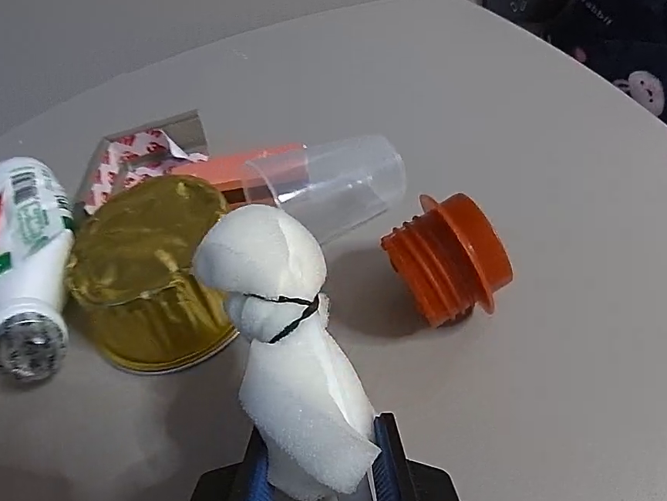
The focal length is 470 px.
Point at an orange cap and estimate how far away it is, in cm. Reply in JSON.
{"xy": [453, 258], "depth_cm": 14.0}
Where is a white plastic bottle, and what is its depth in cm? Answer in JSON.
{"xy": [20, 258], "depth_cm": 17.5}
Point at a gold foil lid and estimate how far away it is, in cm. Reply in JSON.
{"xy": [148, 282], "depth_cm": 15.1}
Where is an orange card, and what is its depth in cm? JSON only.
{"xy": [233, 172], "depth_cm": 20.3}
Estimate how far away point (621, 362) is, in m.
0.147
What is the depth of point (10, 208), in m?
0.192
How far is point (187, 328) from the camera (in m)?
0.161
